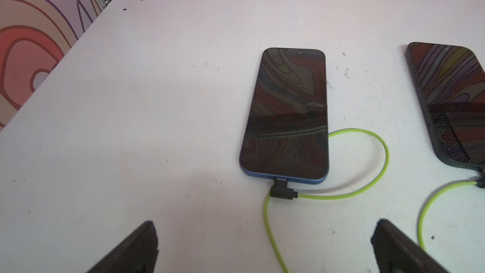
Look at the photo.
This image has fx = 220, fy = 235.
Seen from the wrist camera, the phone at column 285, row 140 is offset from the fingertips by 0.02 m right.
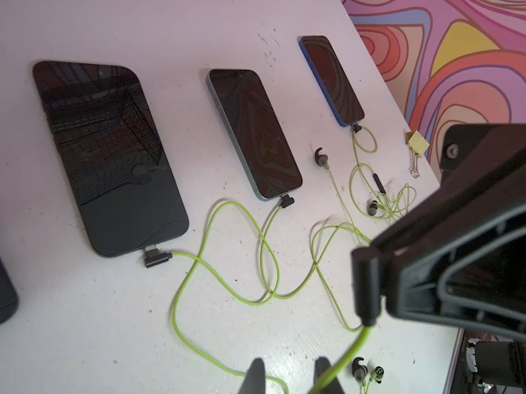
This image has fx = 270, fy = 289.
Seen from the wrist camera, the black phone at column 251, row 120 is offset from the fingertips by 0.04 m left.
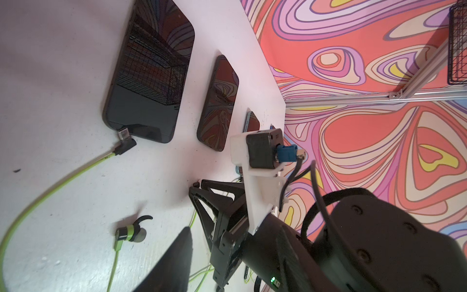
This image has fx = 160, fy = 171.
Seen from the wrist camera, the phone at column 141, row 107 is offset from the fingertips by 0.09 m left.
